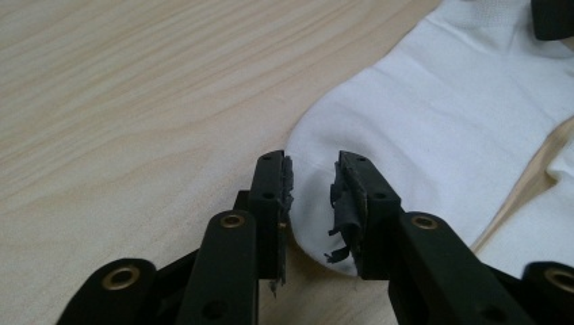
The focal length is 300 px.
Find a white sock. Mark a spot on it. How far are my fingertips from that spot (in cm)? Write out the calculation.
Where the fingertips would meet: pixel (312, 182), depth ≈ 11.4 cm
White sock: pixel (448, 111), depth ≈ 13.1 cm
Forward = object depth - fingertip depth = 13.1 - 11.4 = 1.7 cm
Right of the fingertips ≈ 6.3 cm
Down from the fingertips ≈ -3.0 cm
Distance = sqrt(forward^2 + right^2 + down^2) = sqrt(1.7^2 + 6.3^2 + (-3.0)^2) = 7.2 cm
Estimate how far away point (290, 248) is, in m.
0.09
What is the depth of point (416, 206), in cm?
10.0
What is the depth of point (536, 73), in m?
0.15
